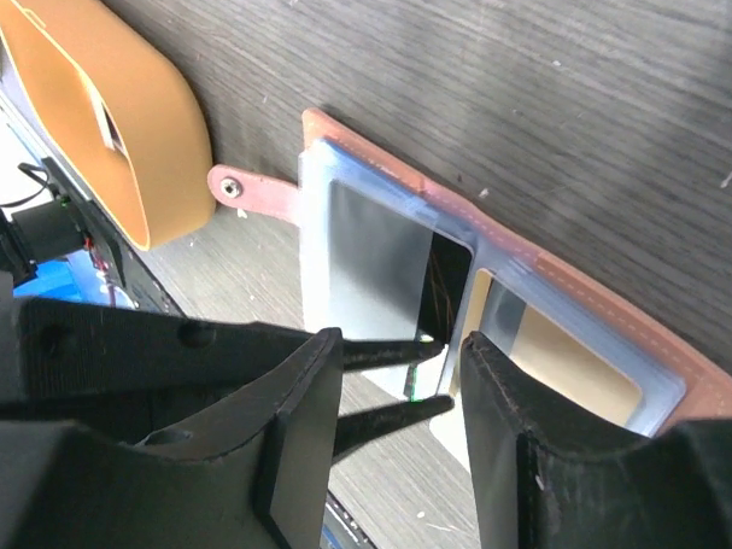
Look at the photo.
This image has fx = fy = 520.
Estimate the distance from the camera to the point at (x=589, y=418). (Unit: centimeters)
Answer:
Approximately 8.0 centimeters.
Checking: how far is the point at (x=41, y=380) from my camera right now (centimeters)?
Answer:
Approximately 11.3 centimeters.
Find the distance between the point at (x=567, y=403) and the camera. (Unit: centimeters)
Answer:
Approximately 8.8 centimeters.
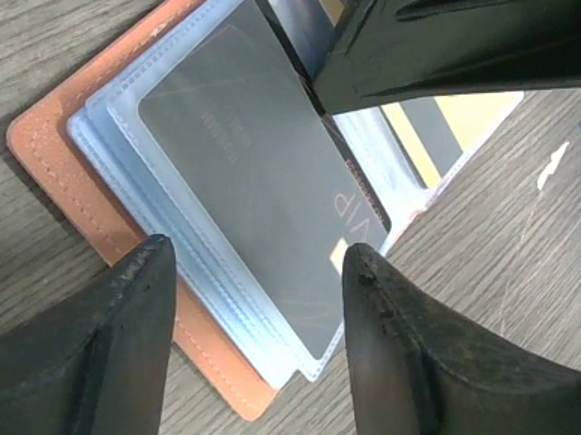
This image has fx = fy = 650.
Estimate the distance from the camera to the point at (x=313, y=224). (Unit: centimeters)
Answer:
Approximately 18.4 centimeters.
Checking: how far is the point at (x=491, y=83) from my camera right now (centimeters)?
Answer:
Approximately 15.4 centimeters.
Find the distance between the point at (x=275, y=122) and the camera. (Unit: centimeters)
Answer:
Approximately 17.1 centimeters.
